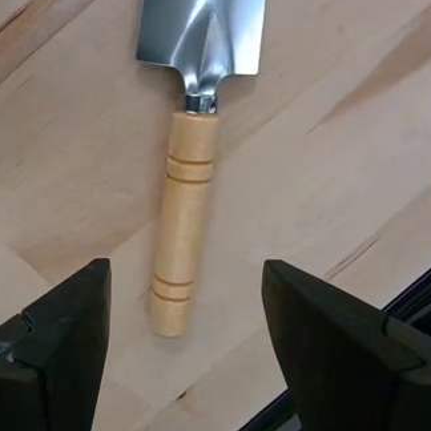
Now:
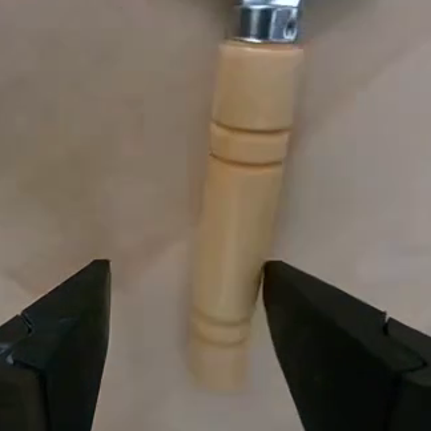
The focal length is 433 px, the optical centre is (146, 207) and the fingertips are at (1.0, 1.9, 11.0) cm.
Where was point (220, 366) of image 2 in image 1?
[172, 317]
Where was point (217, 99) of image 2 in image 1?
[171, 144]
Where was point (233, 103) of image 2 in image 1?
[182, 146]
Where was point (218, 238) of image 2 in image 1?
[170, 223]
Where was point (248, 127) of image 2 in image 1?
[190, 160]
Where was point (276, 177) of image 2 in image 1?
[204, 188]
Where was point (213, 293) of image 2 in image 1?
[168, 265]
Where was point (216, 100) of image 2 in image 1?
[171, 145]
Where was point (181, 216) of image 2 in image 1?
[144, 211]
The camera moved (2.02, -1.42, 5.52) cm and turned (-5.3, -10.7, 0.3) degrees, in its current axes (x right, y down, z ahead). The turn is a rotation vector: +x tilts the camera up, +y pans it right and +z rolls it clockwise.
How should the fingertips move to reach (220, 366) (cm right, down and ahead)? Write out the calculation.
Same point in image 1: (172, 317)
Lens distortion: small
Corrected for the turn = (172, 317) rotated by (5.3, 10.7, -0.3) degrees = (254, 277)
Shift in y = 277 - 366 = -89 px
Pixels from centre = 277 - 207 = 70 px
Depth = (focal length * move down - pixels from centre * move ahead) / shift = (433 * (-1.42) - 70 * 5.52) / (-89) = (-614.86 - 386.4) / (-89) = -1001.26 / (-89) = 11.3 cm
Right of the camera = (x - centre x) * depth / focal length = (220 - 146) * 11.3 / 433 = 1.9 cm
Down from the camera = (y - centre y) * depth / focal length = (366 - 207) * 11.3 / 433 = 4.1 cm
From the fingertips = (right, down, depth) - fingertips = (1.9, 4.1, 11.3) - (1.0, 1.9, 11.0) = (0.9, 2.2, 0.3) cm
If I closed now, would that point be between the fingertips? no
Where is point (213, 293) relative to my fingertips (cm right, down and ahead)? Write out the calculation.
Same point in image 1: (168, 265)
Lens distortion: small
Corrected for the turn = (168, 265) rotated by (5.3, 10.7, -0.3) degrees = (251, 225)
Shift in y = 225 - 293 = -68 px
Pixels from centre = 225 - 207 = 18 px
Depth = (focal length * move down - pixels from centre * move ahead) / shift = (433 * (-1.42) - 18 * 5.52) / (-68) = (-614.86 - 99.36) / (-68) = -714.22 / (-68) = 10.5 cm
Right of the camera = (x - centre x) * depth / focal length = (213 - 146) * 10.5 / 433 = 1.6 cm
Down from the camera = (y - centre y) * depth / focal length = (293 - 207) * 10.5 / 433 = 2.1 cm
From the fingertips = (right, down, depth) - fingertips = (1.6, 2.1, 10.5) - (1.0, 1.9, 11.0) = (0.6, 0.2, -0.5) cm
If I closed now, would that point be between the fingertips? yes
